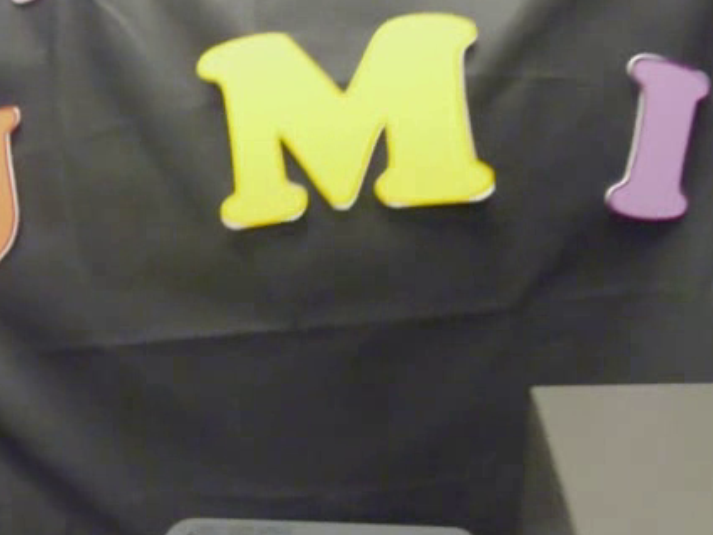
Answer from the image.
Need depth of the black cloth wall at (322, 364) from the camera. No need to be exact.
About 30 inches
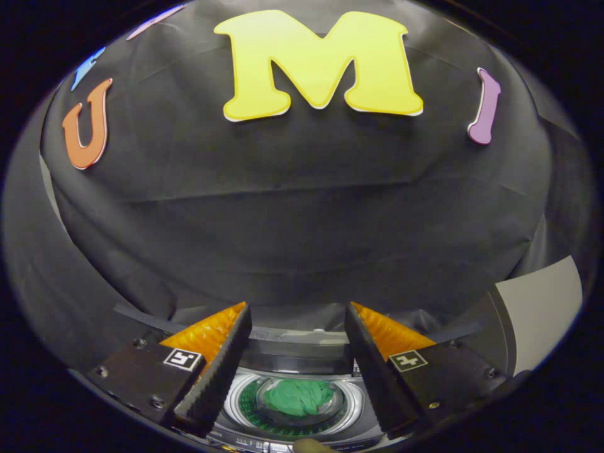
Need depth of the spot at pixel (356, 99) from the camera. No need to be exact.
About 11 inches
